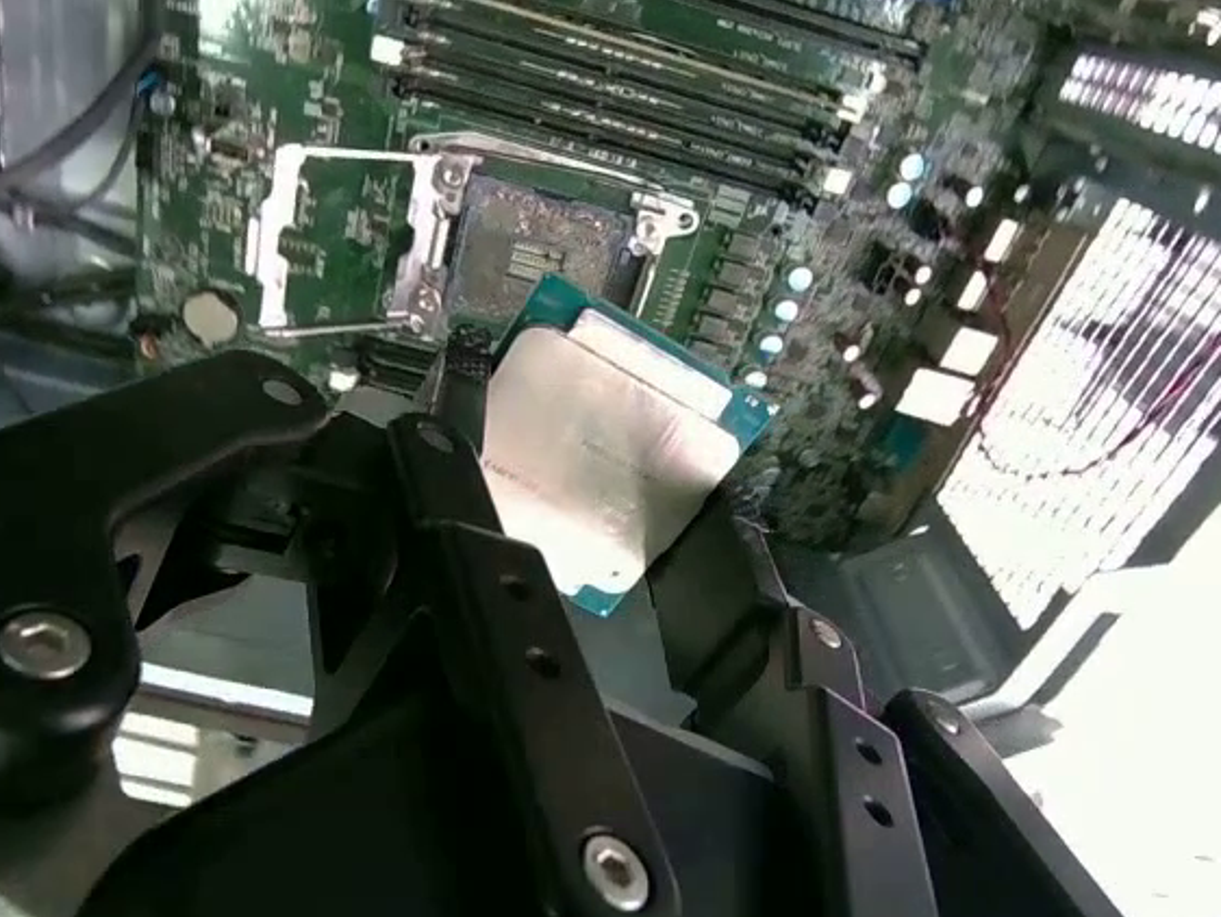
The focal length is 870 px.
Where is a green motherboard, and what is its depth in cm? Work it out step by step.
Pixel: (754, 168)
Opposite edges: (142, 269), (950, 269)
Apparent size = 950 - 142 = 808 px
Actual size ≈ 29.4 cm
Depth = focal length · actual size / apparent size = 870 · 29.4 / 808 = 31.7 cm
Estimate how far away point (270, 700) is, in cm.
22.9
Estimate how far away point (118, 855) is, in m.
0.061
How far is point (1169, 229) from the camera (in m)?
0.316
